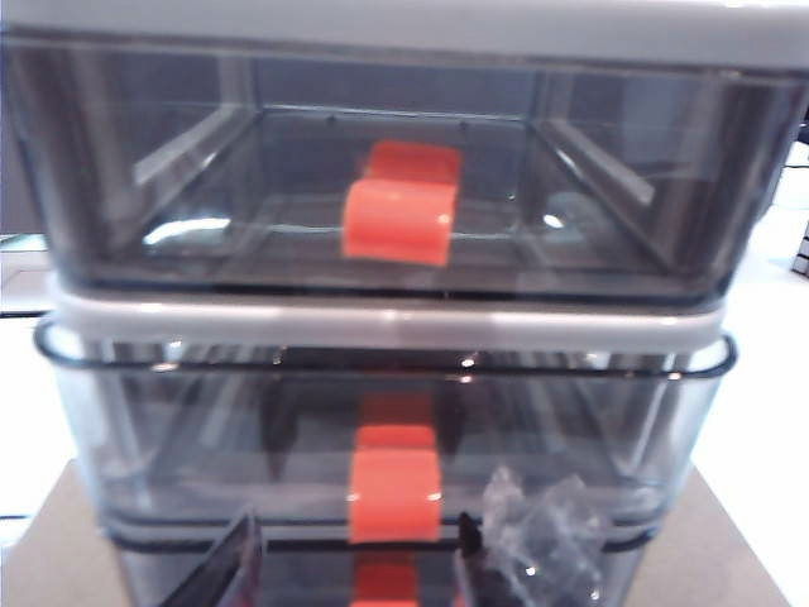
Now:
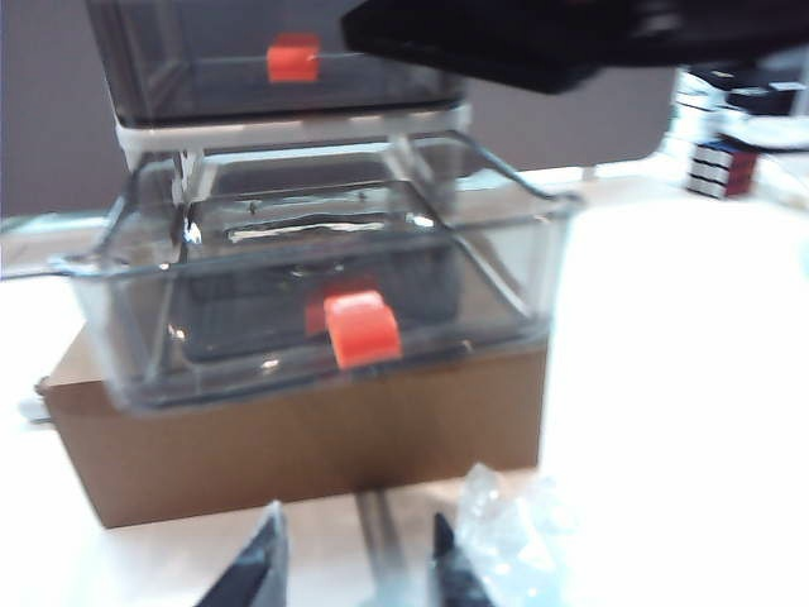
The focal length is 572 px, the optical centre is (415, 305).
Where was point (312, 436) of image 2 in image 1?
out of view
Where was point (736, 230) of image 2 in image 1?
out of view
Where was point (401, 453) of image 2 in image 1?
out of view
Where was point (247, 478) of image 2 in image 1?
out of view
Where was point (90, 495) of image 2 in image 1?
out of view
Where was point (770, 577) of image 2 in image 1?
out of view
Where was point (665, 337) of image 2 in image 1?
out of view
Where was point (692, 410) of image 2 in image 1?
out of view
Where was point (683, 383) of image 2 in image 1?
out of view
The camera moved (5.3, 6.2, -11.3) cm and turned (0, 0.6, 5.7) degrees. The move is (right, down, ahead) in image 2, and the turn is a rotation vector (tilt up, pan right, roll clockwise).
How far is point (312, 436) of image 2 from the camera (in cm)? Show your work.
Same point in image 1: out of view, so can't triangulate
Estimated depth ≈ 29.3 cm
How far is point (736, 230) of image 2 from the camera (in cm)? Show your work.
Same point in image 1: out of view, so can't triangulate
Estimated depth ≈ 67.5 cm
